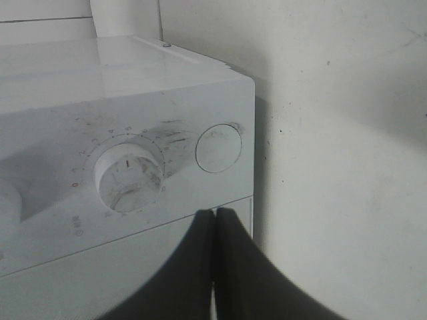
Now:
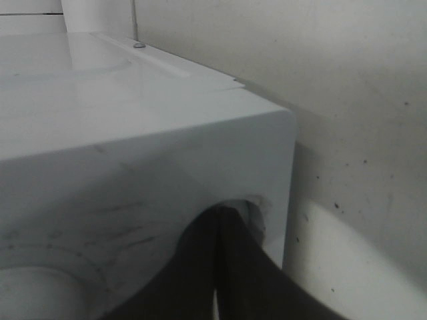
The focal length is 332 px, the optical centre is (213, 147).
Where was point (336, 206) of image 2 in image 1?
[280, 131]
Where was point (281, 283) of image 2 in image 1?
on the gripper
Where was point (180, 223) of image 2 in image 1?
[197, 133]
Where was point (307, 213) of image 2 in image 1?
[268, 139]
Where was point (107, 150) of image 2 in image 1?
[165, 94]
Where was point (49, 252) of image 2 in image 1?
[142, 138]
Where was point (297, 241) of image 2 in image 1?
[265, 158]
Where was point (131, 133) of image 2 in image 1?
[175, 87]
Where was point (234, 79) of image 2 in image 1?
[225, 64]
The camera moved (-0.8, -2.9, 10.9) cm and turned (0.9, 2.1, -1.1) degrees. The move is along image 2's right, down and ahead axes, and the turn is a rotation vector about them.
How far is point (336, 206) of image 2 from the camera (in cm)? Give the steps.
In image 1: (280, 131)
Lens distortion: small
Without the rotation = (280, 131) rotated by (-0.9, -2.1, 1.1) degrees = (268, 137)
Shift in y = 137 − 206 = -69 px
Pixels from centre = 137 − 147 = -10 px
Depth = (focal length × move down − pixels from centre × move ahead) / shift = (332 × (-2.9) − (-10) × 10.9) / (-69) = (-962.8 − (-109)) / (-69) = -853.8 / (-69) = 12.4 cm
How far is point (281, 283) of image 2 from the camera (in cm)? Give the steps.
In image 1: it moves with the camera, so can't triangulate
Depth by eye ≈ 7.3 cm
